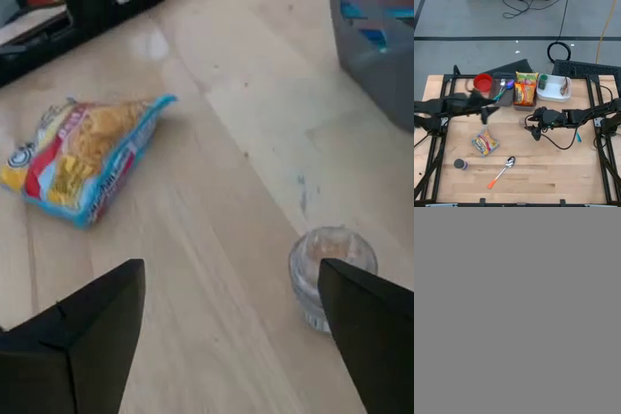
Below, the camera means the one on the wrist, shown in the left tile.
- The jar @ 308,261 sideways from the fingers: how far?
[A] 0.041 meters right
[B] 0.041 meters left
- A
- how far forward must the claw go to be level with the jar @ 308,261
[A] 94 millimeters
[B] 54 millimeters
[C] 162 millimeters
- B
